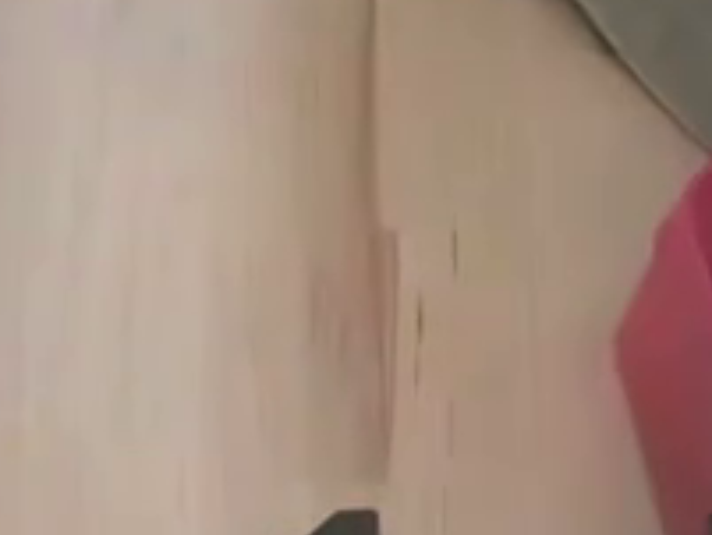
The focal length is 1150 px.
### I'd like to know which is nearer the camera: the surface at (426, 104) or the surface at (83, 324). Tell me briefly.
That would be the surface at (83, 324).

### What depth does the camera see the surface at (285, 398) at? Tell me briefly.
I'd estimate 0.293 meters.

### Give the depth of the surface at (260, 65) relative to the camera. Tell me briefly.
Approximately 0.337 meters.

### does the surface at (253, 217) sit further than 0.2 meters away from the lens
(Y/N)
Y

